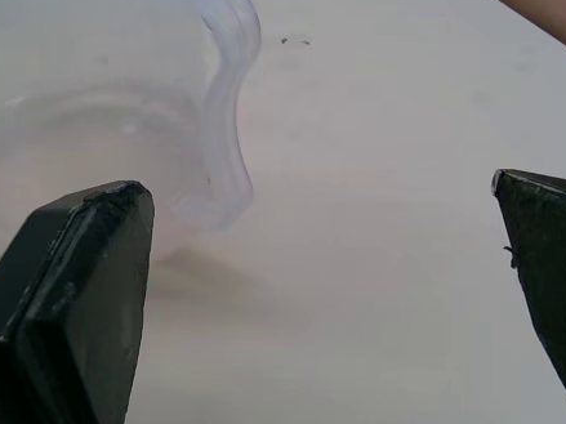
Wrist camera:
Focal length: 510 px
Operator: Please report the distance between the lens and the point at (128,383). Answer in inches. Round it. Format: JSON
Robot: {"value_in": 3}
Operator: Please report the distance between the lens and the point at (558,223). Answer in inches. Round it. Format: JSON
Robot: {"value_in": 3}
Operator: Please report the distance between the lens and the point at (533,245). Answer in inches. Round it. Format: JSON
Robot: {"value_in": 3}
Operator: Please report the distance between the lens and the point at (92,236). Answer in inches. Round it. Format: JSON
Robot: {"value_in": 3}
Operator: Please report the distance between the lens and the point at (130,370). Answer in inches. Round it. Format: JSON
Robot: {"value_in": 3}
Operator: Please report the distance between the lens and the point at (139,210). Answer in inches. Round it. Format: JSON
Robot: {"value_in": 3}
